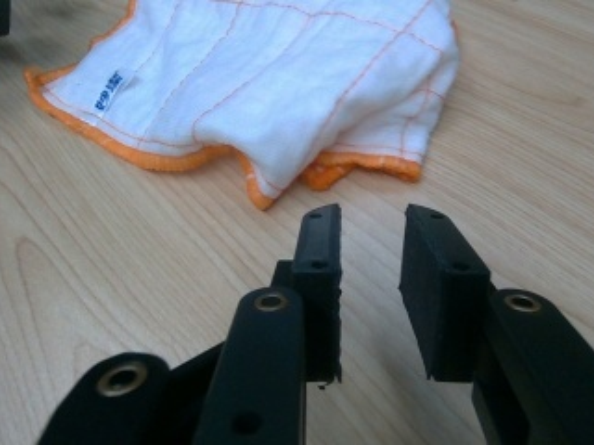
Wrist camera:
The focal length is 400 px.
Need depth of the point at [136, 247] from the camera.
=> 163 millimetres
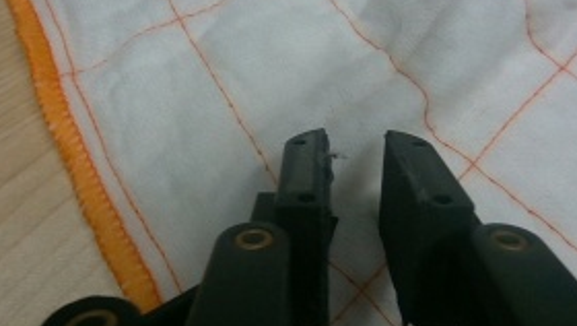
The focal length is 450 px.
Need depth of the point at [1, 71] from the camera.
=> 131 millimetres
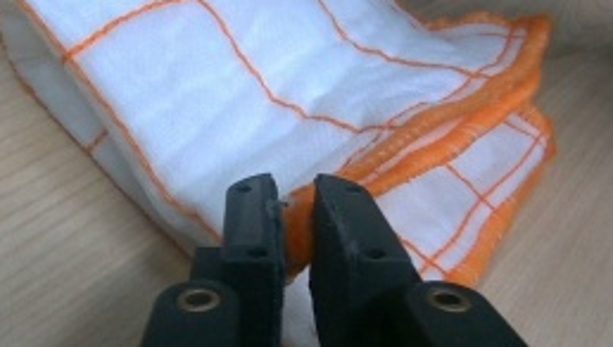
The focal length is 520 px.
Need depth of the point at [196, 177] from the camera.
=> 121 millimetres
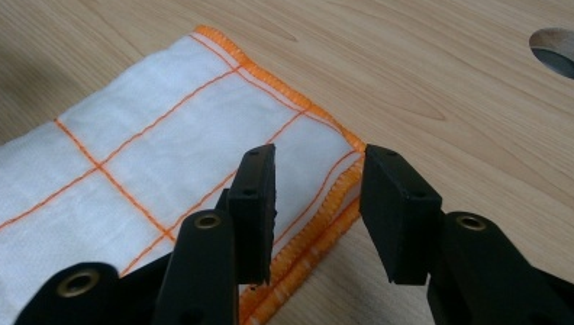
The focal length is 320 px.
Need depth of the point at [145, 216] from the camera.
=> 135 millimetres
